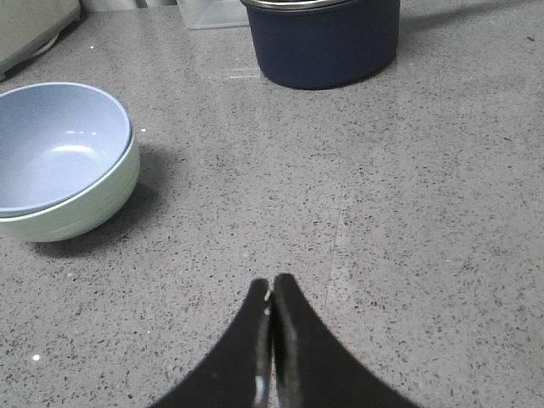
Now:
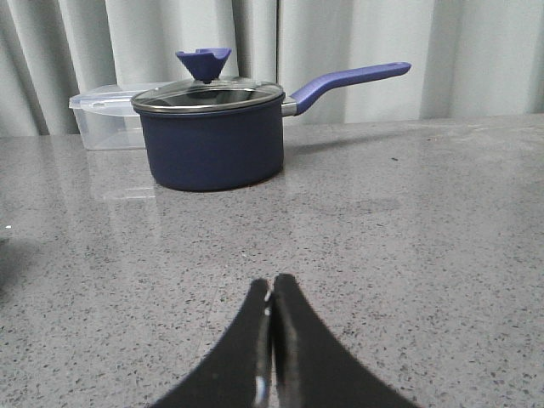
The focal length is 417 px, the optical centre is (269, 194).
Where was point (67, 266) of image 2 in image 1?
[205, 177]
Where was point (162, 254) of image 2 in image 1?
[285, 168]
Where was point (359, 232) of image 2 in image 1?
[484, 148]
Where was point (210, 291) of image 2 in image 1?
[333, 213]
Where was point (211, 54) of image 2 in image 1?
out of view
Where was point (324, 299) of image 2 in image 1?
[444, 229]
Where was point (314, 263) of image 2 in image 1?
[434, 187]
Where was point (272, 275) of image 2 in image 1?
[391, 199]
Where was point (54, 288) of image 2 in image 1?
[200, 201]
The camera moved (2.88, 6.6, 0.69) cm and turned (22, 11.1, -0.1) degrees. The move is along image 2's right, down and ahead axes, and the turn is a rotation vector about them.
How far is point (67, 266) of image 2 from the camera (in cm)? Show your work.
In image 1: (205, 177)
Lens distortion: small
With the camera's turn undone = (205, 177) rotated by (-22, -11.1, 0.1) degrees = (111, 347)
Disparity in y = 347 - 266 = 81 px
Pixels from centre = 347 - 194 = 153 px
Depth = (focal length × move down - pixels from centre × move ahead) / disparity = (417 × 6.6 - 153 × 0.69) / 81 = (2752.2 - 105.57) / 81 = 2646.63 / 81 = 32.7 cm
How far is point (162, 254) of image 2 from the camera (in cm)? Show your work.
In image 1: (285, 168)
Lens distortion: small
With the camera's turn undone = (285, 168) rotated by (-22, -11.1, 0.1) degrees = (201, 334)
Disparity in y = 334 - 254 = 80 px
Pixels from centre = 334 - 194 = 140 px
Depth = (focal length × move down - pixels from centre × move ahead) / disparity = (417 × 6.6 - 140 × 0.69) / 80 = (2752.2 - 96.6) / 80 = 2655.6 / 80 = 33.2 cm
